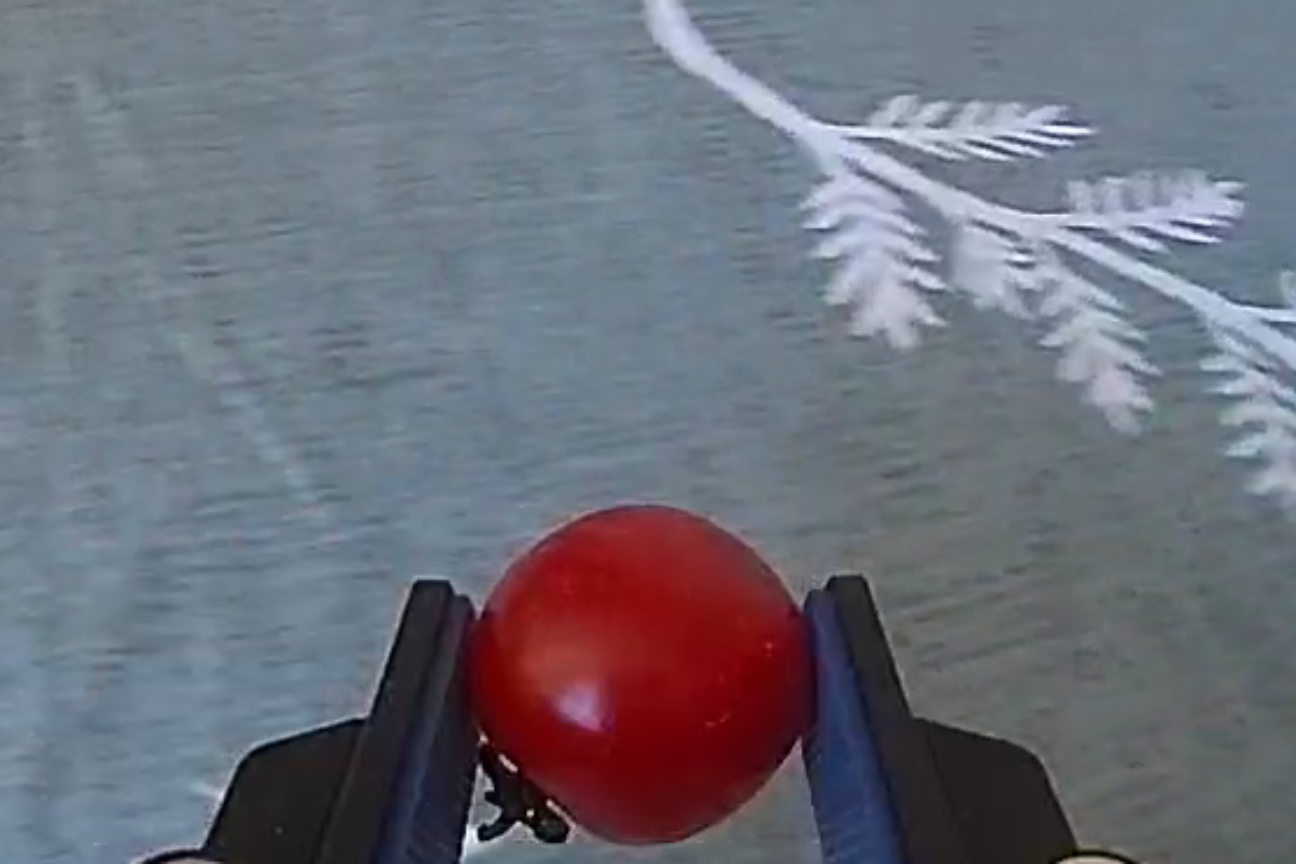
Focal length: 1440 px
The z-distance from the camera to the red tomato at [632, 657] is 107 mm.
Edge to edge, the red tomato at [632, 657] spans 27 mm.
